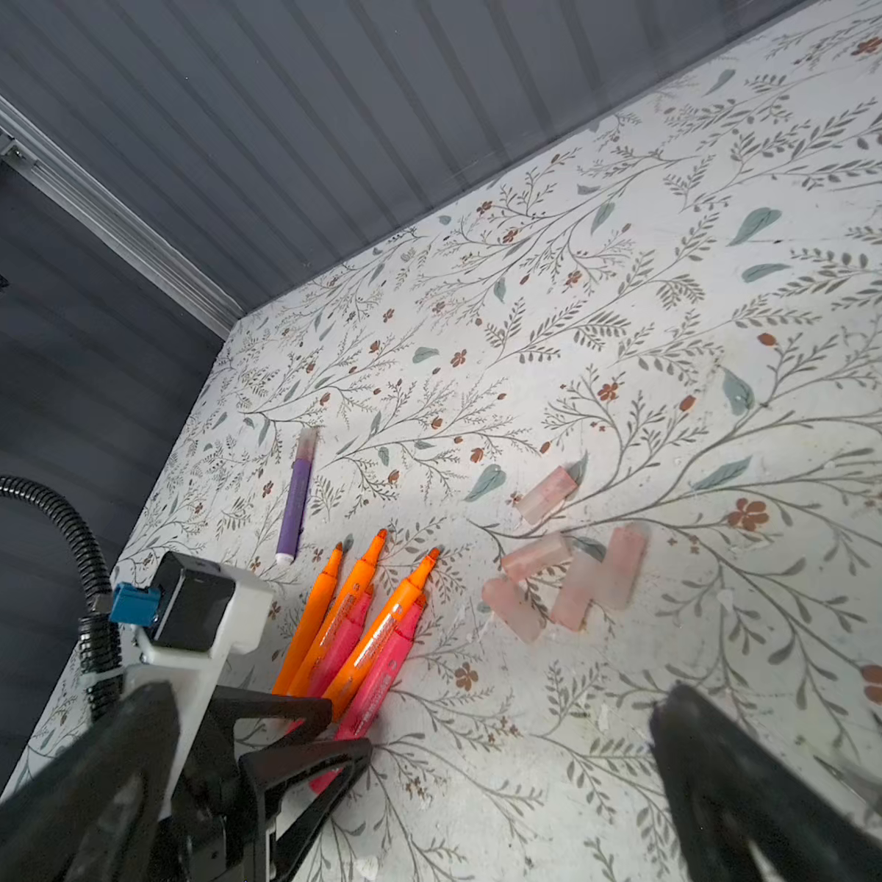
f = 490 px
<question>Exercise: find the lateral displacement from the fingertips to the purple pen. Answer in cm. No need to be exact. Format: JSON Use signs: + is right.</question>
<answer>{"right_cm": -12}</answer>
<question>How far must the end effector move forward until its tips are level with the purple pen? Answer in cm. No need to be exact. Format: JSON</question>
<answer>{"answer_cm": 31}</answer>
